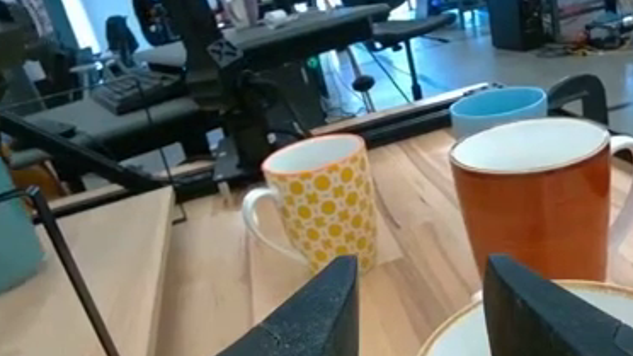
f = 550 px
[request] Left or right in the image: which way should the reddish-brown mug at column 533, row 162 be moved to line up with the gripper?
[reply] left
[request] Which way must the reddish-brown mug at column 533, row 162 move to reach the yellow-patterned mug at column 317, row 171, left or right?
[reply] left
